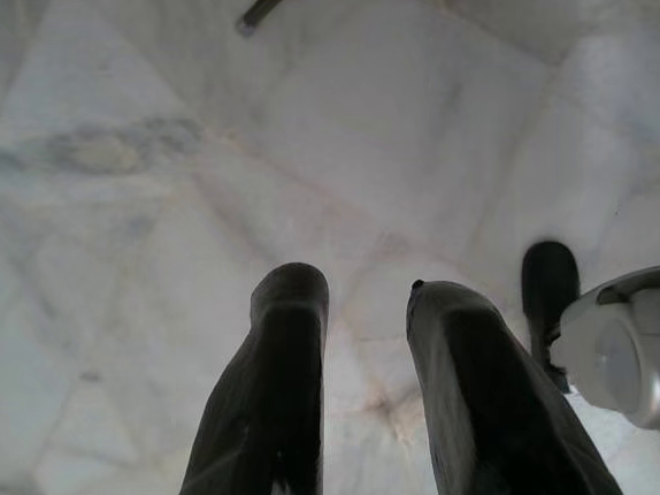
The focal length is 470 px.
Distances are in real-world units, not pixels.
dist pixel (161, 164) to pixel (657, 167): 69.4 cm
pixel (357, 381) range from camera: 68.9 cm
pixel (391, 229) depth value: 65.9 cm
estimated 3D distance, pixel (357, 381) to pixel (319, 284): 62.1 cm
